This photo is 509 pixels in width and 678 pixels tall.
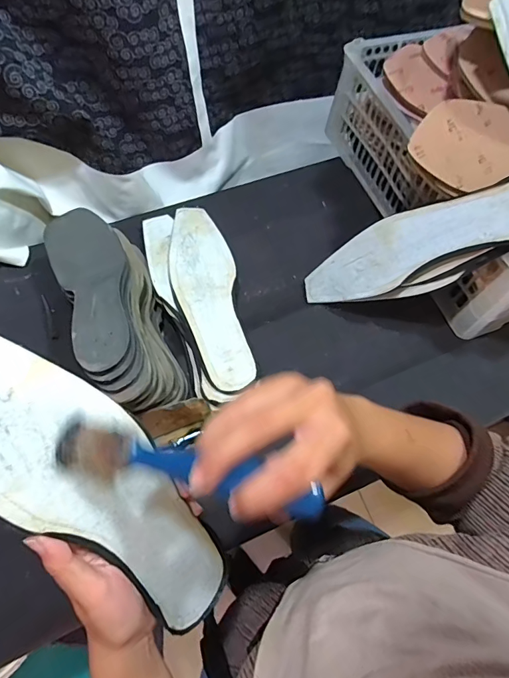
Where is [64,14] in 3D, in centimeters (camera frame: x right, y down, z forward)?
(-24.1, -41.3, 50.9)

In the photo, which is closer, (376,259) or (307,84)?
(376,259)

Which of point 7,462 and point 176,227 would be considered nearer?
point 7,462

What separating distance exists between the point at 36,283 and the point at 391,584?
524mm

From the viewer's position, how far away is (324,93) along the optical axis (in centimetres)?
84.0

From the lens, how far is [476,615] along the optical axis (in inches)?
9.05

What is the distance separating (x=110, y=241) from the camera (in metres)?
0.480

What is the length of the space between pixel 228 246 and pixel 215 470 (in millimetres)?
425

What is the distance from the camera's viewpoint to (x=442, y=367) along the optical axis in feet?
1.846

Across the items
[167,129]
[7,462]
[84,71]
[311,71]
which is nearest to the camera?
[7,462]

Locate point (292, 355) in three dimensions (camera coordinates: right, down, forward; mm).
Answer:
(48, 20, 532)

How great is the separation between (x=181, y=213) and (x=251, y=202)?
0.109m

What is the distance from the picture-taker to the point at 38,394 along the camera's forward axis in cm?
26.1

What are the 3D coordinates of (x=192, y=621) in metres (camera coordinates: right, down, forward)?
(-0.049, 0.218, 0.329)

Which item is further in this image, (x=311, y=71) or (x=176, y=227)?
(x=311, y=71)

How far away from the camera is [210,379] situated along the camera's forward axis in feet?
1.631

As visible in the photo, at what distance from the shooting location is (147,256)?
0.565m

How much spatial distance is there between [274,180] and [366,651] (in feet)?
1.972

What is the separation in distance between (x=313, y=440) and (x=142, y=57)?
1.979ft

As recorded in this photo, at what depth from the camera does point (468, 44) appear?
0.439m

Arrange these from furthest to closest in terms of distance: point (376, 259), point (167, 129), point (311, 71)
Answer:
point (311, 71)
point (167, 129)
point (376, 259)

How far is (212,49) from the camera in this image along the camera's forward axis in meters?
0.648

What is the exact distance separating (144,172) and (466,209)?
544 millimetres
